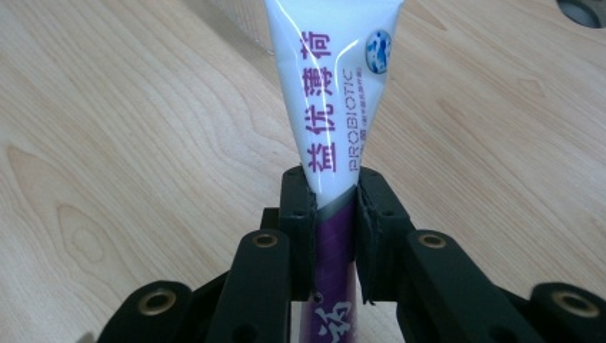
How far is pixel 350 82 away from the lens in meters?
0.081

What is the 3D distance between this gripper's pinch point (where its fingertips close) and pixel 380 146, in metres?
0.103

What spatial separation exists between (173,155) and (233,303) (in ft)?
0.539

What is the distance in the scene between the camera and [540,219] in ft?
0.626

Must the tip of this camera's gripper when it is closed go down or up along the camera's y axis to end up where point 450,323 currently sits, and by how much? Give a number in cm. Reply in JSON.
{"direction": "down", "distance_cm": 1.9}

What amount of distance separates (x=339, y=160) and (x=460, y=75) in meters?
0.185

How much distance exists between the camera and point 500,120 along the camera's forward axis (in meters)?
0.211

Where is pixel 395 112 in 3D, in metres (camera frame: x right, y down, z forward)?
(0.063, -0.040, 0.211)

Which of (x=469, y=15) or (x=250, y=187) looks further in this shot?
(x=469, y=15)

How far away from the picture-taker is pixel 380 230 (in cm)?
7.4

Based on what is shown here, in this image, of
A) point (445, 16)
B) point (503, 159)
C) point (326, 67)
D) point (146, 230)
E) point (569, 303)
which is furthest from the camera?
point (445, 16)

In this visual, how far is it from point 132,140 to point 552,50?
0.306 meters

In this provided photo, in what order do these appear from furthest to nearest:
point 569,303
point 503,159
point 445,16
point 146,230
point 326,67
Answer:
point 445,16 > point 503,159 > point 146,230 > point 326,67 > point 569,303

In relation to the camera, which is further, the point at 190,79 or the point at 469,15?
the point at 469,15

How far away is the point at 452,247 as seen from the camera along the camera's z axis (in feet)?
0.220

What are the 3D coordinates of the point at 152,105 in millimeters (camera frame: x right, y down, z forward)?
(-101, -45, 209)

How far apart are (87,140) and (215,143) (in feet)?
0.270

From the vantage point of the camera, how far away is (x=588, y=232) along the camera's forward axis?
0.189m

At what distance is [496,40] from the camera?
232 millimetres

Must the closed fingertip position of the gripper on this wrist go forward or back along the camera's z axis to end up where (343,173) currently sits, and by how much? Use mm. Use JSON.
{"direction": "back", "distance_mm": 28}

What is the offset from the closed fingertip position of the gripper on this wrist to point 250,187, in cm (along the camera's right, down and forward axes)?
(-4.1, 0.4, 8.0)

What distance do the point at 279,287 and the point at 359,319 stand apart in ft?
0.444

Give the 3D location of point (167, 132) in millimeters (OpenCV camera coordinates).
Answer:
(-88, -25, 202)

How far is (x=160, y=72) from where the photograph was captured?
217 millimetres

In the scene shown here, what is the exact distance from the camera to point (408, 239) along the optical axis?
0.071 m

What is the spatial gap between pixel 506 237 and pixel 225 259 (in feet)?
0.553

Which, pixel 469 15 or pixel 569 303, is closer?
pixel 569 303
